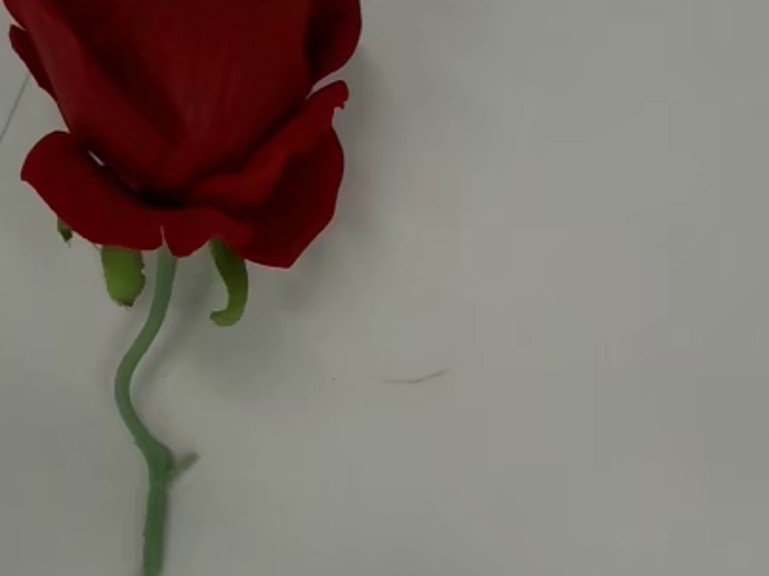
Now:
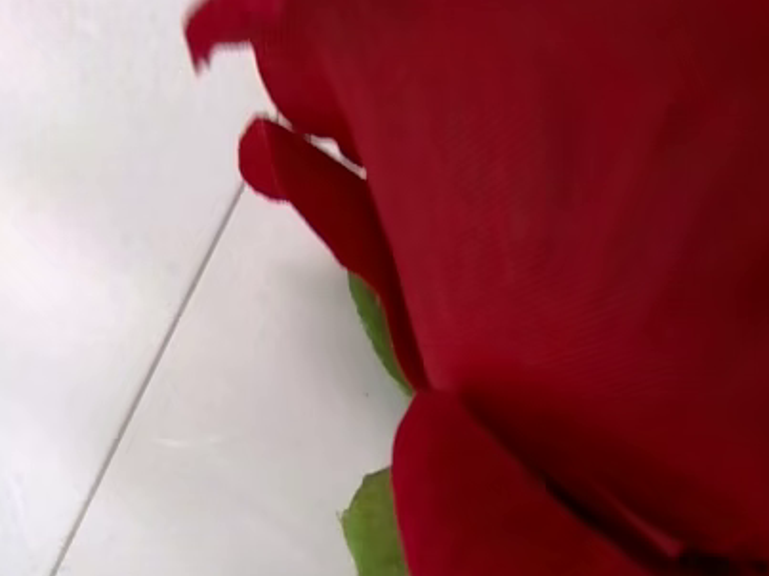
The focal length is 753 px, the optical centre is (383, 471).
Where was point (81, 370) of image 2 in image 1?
out of view
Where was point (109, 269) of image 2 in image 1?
out of view
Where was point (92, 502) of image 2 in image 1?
out of view
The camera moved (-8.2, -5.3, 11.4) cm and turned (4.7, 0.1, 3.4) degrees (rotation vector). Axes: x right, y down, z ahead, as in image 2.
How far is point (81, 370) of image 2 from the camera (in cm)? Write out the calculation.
Match in image 1: out of view, so can't triangulate
Estimated depth ≈ 9.8 cm
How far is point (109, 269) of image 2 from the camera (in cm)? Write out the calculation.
Match in image 1: out of view, so can't triangulate
Estimated depth ≈ 9.5 cm
